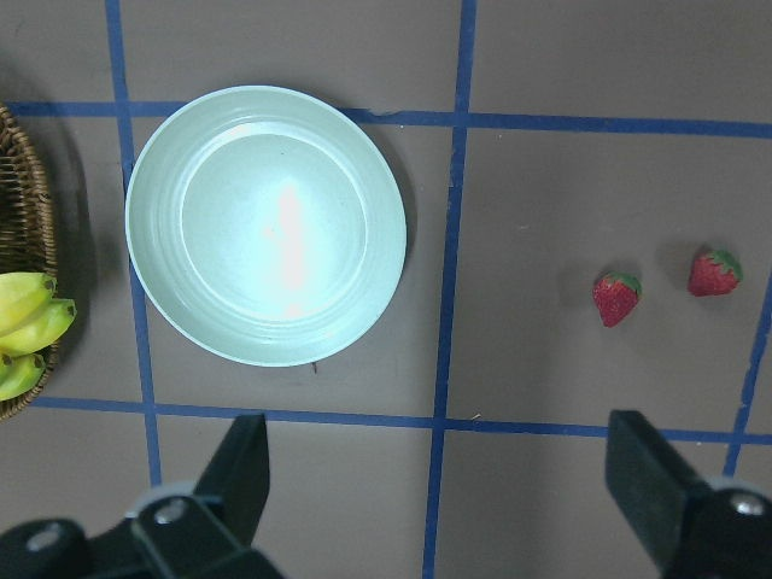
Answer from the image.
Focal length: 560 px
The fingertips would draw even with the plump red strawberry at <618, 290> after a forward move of 240mm.
